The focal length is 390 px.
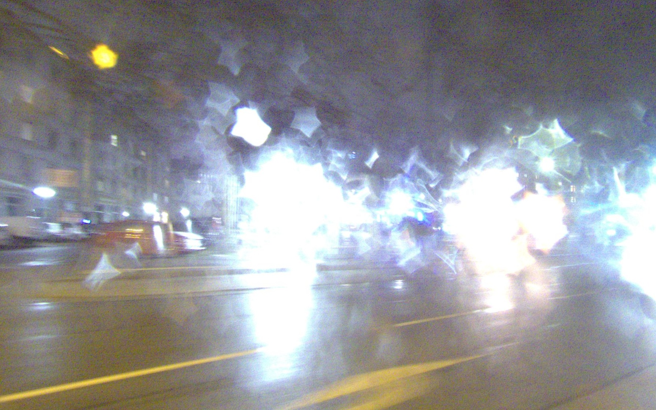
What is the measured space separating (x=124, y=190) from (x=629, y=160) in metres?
57.9

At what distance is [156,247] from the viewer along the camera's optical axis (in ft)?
50.3

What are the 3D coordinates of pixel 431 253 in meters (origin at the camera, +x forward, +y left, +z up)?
(17.78, -4.70, -2.11)

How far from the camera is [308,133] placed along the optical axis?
35.9 metres

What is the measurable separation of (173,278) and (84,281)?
6.13 ft

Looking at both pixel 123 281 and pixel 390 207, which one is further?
pixel 390 207

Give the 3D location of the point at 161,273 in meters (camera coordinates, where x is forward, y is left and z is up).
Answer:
(10.42, 4.41, -1.75)

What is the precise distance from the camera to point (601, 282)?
9.22 metres

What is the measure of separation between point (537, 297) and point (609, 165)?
39.4 m

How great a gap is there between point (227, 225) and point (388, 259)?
7.12m

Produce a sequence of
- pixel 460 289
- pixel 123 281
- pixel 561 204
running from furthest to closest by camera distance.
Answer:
pixel 561 204, pixel 123 281, pixel 460 289

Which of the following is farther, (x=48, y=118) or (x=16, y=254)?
(x=48, y=118)

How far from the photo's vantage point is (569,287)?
8.72m

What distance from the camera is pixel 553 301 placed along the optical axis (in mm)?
7139

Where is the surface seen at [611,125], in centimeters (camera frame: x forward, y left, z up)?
(2855, -2068, 558)

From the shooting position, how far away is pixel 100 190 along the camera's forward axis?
47353 mm

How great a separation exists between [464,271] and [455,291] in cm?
520

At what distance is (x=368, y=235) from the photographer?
2073 cm

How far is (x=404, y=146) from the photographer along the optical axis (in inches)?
768

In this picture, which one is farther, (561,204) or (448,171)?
(448,171)

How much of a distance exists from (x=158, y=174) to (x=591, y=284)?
235 ft

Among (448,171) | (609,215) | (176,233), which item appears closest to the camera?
(176,233)

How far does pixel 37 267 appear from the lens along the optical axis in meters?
10.3
